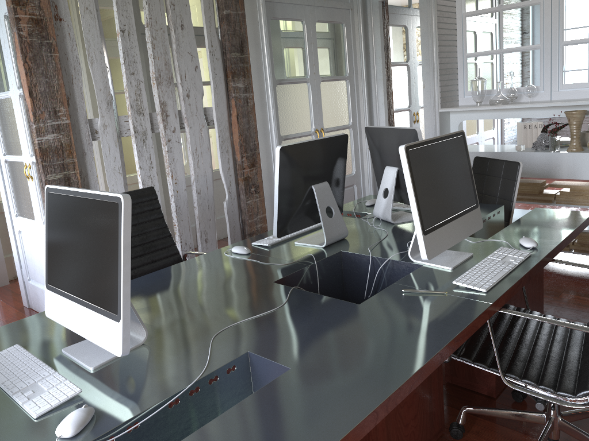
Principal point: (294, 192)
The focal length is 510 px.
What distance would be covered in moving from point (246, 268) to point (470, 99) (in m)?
2.94

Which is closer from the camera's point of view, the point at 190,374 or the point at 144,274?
the point at 190,374

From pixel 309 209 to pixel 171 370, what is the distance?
1.14 metres

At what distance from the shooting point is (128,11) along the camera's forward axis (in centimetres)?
283

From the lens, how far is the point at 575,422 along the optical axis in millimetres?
2089

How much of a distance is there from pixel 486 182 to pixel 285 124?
4.88 feet

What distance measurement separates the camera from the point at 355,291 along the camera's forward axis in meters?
2.23

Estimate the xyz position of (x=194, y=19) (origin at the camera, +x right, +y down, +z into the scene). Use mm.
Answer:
(-1226, -2120, 6257)

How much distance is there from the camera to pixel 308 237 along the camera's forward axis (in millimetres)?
2456

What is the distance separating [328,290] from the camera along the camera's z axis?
2186 mm

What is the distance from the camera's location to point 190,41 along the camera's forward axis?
3137 millimetres

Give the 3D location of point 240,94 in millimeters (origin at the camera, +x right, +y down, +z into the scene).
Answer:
(-363, -653, 3399)

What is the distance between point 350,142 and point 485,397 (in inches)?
100

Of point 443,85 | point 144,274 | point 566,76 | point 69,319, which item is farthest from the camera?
point 443,85

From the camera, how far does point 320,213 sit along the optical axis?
2.29 metres

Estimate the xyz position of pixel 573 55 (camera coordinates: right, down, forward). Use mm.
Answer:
(2037, -1000, 3722)

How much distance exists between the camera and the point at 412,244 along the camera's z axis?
200cm

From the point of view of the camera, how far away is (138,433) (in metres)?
1.18

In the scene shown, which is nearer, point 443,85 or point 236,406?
point 236,406

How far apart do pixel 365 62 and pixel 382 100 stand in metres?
0.36

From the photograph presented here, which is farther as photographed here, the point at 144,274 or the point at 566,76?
the point at 566,76

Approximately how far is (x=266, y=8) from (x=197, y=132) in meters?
1.07

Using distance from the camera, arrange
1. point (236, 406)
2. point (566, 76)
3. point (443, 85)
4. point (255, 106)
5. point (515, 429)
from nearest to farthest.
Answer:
point (236, 406) < point (515, 429) < point (255, 106) < point (566, 76) < point (443, 85)
